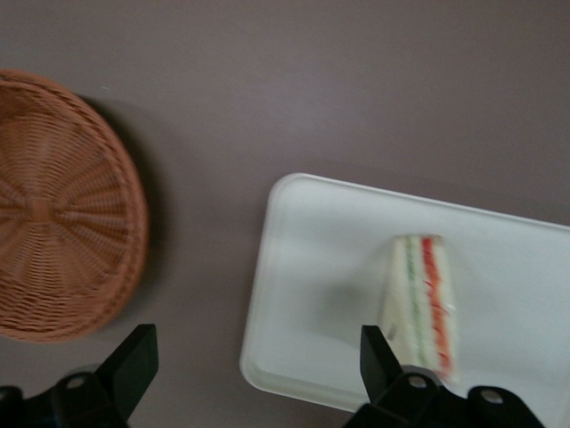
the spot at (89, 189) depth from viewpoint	394 millimeters
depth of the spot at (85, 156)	387 millimeters
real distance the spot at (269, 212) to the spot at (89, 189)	209 millimeters
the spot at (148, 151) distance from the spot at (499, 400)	390 millimeters
